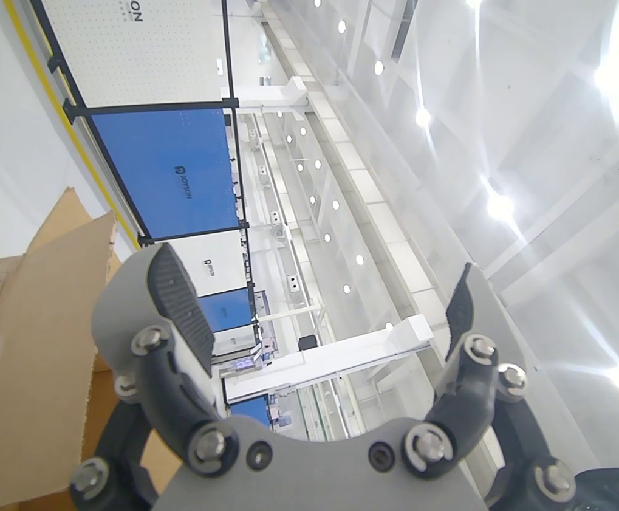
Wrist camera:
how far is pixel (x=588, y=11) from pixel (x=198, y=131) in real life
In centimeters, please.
Approximately 438.4 centimeters.
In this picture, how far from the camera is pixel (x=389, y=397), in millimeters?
Approximately 6736 millimeters.
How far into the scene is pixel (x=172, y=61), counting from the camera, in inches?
Approximately 73.9 inches.
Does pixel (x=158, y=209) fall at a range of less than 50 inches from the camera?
No.
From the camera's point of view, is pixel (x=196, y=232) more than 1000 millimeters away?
Yes.
